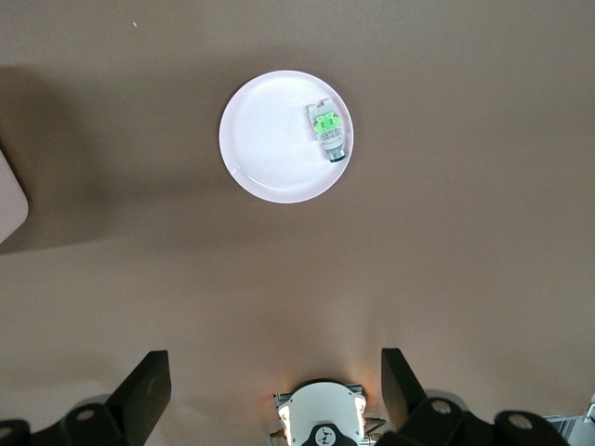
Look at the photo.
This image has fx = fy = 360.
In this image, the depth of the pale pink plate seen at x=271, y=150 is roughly 51.3 centimetres.
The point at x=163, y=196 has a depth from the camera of 54.0 centimetres.
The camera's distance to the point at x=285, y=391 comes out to 75.6 centimetres.
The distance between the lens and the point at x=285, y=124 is 49.8 centimetres.
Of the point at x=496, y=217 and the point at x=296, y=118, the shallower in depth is the point at x=296, y=118.
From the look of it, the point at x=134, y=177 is 52.4 centimetres from the camera.
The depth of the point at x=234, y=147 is 50.3 centimetres.
